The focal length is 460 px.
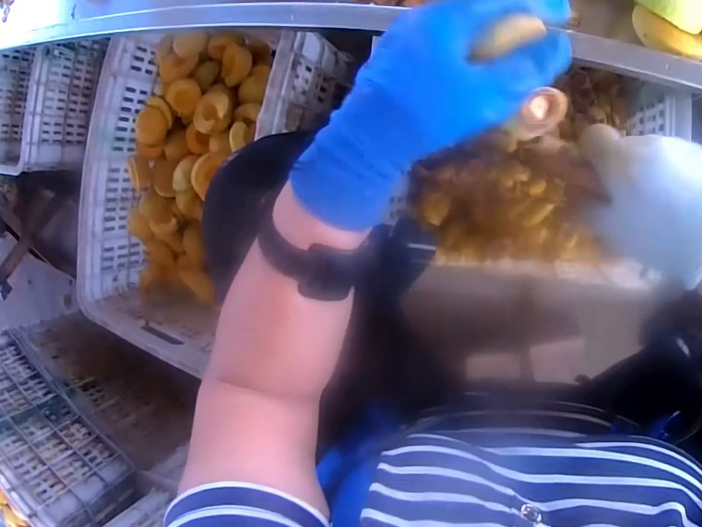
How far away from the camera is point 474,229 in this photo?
638 mm

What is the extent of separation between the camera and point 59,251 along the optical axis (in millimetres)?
1147

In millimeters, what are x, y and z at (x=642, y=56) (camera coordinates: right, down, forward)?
(199, -147, 248)

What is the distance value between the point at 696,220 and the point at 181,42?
0.79m

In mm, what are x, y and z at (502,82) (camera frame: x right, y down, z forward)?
(76, -94, 213)

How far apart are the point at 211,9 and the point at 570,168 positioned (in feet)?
1.09

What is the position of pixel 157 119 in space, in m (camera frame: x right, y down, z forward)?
(-0.352, -0.235, 0.723)

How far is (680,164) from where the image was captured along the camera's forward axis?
21.1cm

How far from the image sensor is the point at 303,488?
26.1cm

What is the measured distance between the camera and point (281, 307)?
28.1 cm

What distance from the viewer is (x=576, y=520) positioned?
0.681 ft

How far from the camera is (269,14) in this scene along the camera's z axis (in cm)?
33.4

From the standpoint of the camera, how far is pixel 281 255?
0.27 meters

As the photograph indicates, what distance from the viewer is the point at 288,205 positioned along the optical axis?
0.853ft
